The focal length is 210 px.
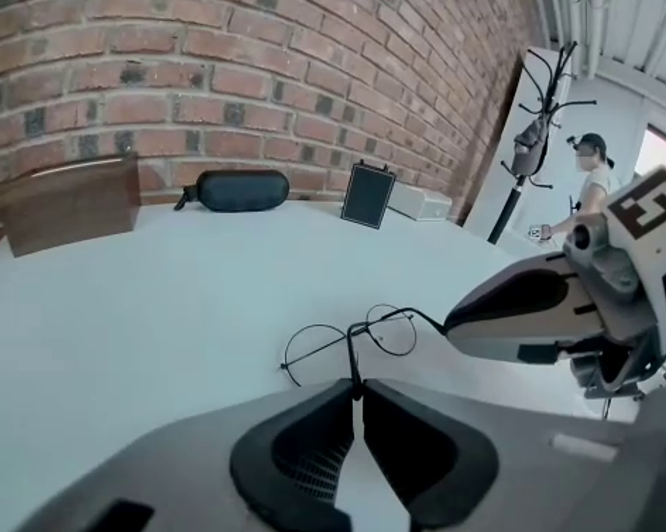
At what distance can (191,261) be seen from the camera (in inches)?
8.86

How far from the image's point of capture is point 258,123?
378 mm

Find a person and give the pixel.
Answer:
[589, 167]

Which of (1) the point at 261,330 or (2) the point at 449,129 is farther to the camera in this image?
(2) the point at 449,129

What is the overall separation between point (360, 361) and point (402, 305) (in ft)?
0.337

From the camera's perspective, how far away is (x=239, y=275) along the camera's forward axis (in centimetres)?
22.5

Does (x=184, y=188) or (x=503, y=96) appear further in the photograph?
(x=503, y=96)

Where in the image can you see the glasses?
[354, 337]

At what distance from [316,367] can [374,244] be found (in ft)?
0.867

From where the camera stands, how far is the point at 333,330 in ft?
0.619

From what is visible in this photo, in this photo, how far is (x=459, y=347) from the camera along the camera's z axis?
0.130 m

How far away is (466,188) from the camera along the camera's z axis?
3.668ft

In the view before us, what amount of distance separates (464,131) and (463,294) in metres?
0.940

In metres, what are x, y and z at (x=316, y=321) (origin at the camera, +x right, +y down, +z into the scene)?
(-0.016, 0.051, 0.194)

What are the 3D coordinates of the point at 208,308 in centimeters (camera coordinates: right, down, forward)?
(-11.2, 3.7, 17.8)

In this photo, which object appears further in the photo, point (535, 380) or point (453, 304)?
point (453, 304)

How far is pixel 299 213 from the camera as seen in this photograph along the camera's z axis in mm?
425

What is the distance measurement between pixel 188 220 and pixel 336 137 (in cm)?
39.0

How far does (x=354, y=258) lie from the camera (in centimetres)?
31.2
